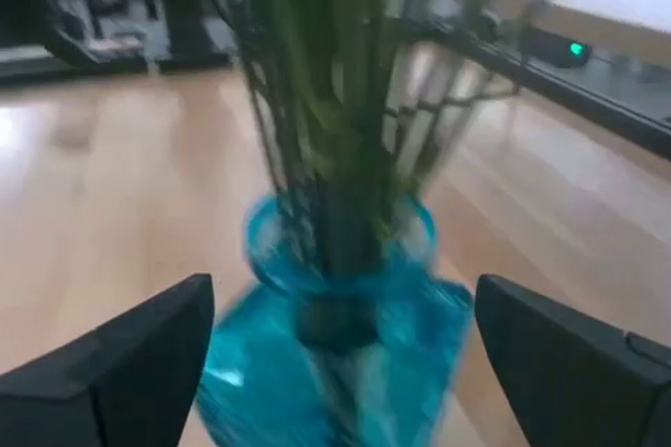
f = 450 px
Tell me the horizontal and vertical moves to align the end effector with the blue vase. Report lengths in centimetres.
1 centimetre to the left, 3 centimetres down

